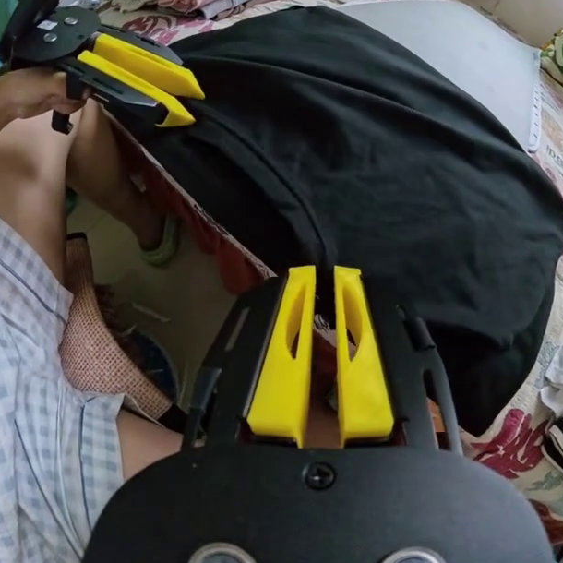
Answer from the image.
### Range to pixel (x=217, y=456) (inches)? Tell me briefly.
The camera is 2.0 in from pixel (x=217, y=456).

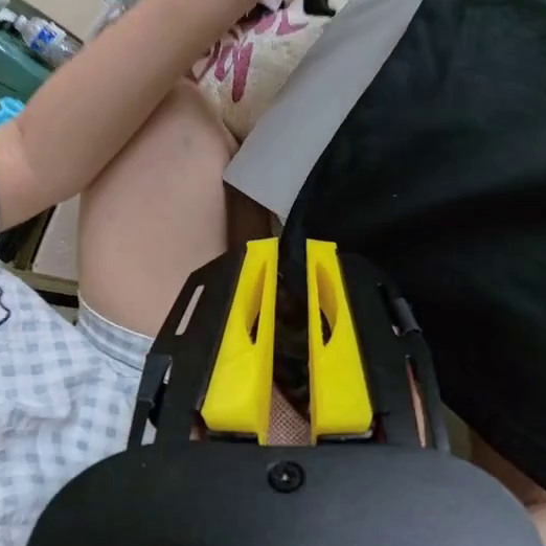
### Range to pixel (x=498, y=73) (inches)? Tell me briefly.
The camera is 5.0 in from pixel (x=498, y=73).

